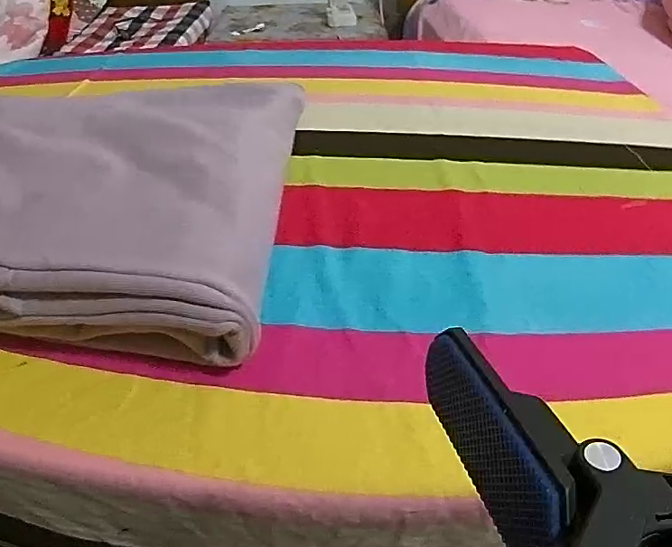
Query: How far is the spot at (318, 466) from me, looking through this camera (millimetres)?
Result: 212 mm
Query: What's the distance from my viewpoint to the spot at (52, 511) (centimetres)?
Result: 21 cm
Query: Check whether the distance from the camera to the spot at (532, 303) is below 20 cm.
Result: no
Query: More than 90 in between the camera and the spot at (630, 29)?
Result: no
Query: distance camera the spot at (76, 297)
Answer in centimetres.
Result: 23 cm
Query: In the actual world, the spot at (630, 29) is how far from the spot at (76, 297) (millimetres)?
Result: 1354 mm
